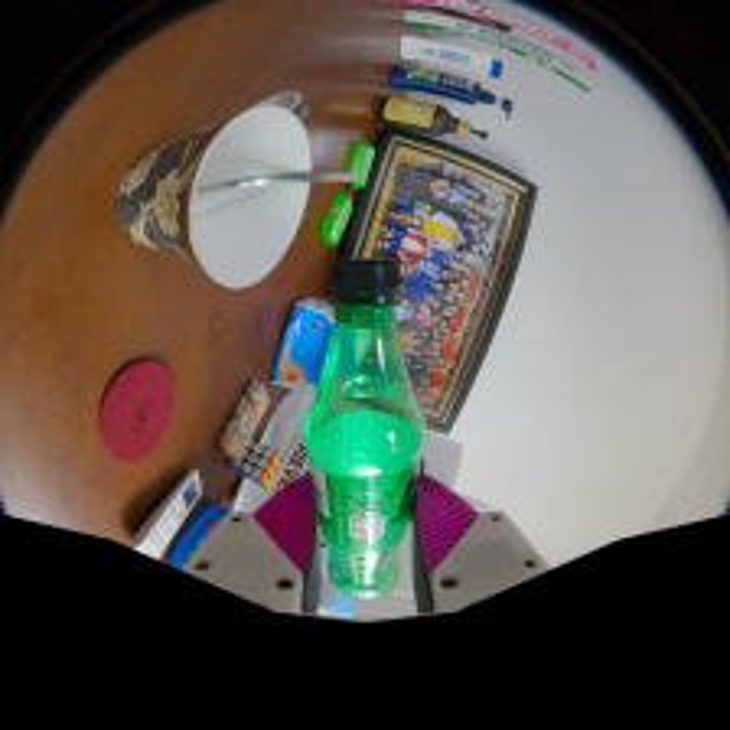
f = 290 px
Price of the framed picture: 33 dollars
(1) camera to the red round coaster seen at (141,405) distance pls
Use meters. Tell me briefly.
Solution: 0.171 m.
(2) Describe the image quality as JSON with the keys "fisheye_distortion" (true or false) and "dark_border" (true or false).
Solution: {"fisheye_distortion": true, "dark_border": true}
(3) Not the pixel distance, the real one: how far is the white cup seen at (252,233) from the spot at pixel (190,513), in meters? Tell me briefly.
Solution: ~0.354 m
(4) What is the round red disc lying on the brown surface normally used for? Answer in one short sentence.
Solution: It looks like a coaster, which is normally used to protect a surface from a drink placed on it.
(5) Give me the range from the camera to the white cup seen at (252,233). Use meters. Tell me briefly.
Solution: Roughly 0.147 m.
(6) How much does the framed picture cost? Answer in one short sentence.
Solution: The framed picture costs 33 dollars.
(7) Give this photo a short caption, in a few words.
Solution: Gripper holding a green bottle
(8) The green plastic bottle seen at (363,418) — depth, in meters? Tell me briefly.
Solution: About 0.104 m.
